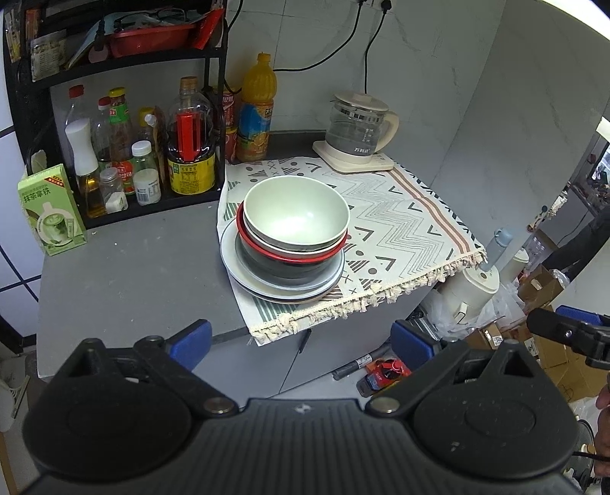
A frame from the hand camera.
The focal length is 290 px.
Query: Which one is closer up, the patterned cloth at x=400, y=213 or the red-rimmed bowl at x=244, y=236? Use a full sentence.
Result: Of the patterned cloth at x=400, y=213 and the red-rimmed bowl at x=244, y=236, nearest the camera position is the red-rimmed bowl.
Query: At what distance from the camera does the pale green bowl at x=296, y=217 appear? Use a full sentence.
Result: The pale green bowl at x=296, y=217 appears at a camera distance of 17.8 in.
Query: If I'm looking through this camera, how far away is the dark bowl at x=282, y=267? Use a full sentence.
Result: In this image, the depth of the dark bowl at x=282, y=267 is roughly 14.7 in.
